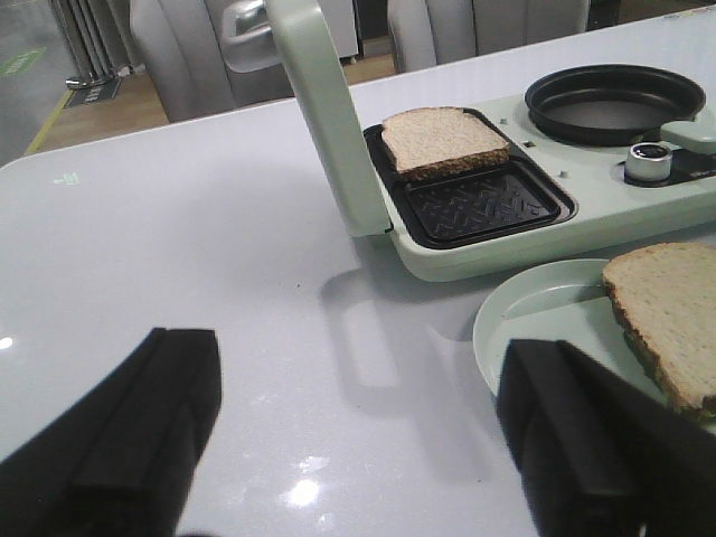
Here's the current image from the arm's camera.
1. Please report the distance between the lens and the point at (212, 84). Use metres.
1.635 metres.
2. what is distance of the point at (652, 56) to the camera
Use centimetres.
83.5 centimetres.
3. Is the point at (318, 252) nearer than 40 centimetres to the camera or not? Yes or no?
No.
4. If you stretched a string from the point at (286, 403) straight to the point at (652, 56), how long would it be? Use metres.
0.771 metres.
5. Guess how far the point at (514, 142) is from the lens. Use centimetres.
54.1 centimetres.
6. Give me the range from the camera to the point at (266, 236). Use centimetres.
57.7 centimetres.
